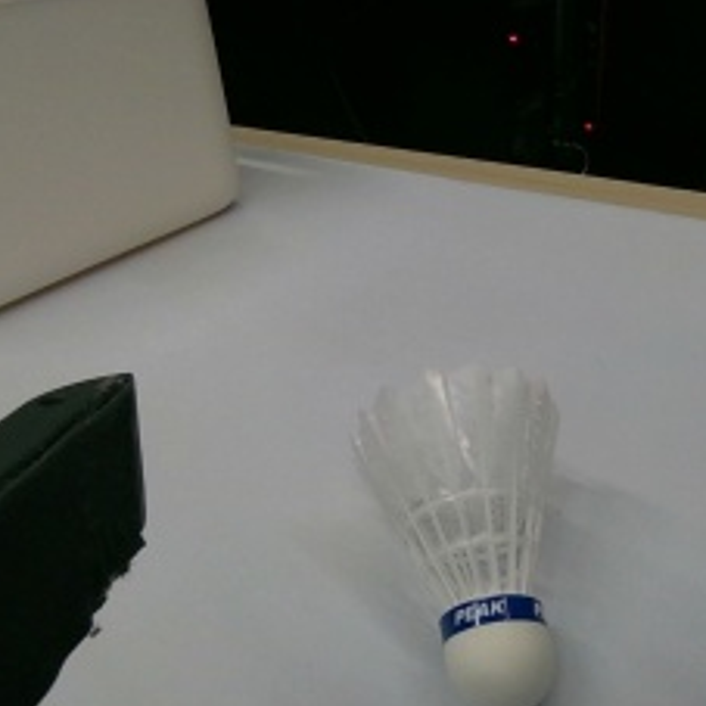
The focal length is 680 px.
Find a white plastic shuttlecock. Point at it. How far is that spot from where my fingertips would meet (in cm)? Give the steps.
Where the fingertips would meet: at (456, 396), depth: about 11.2 cm
White plastic shuttlecock: at (455, 433), depth: about 17.1 cm
Forward = object depth - fingertip depth = 17.1 - 11.2 = 5.9 cm
Right of the fingertips: about 0.5 cm
Down from the fingertips: about 1.4 cm
Total distance = sqrt(forward^2 + right^2 + down^2) = sqrt(5.9^2 + 0.5^2 + 1.4^2) = 6.1 cm
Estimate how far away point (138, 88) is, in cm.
37.6
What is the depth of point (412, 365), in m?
0.277
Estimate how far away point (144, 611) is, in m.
0.191
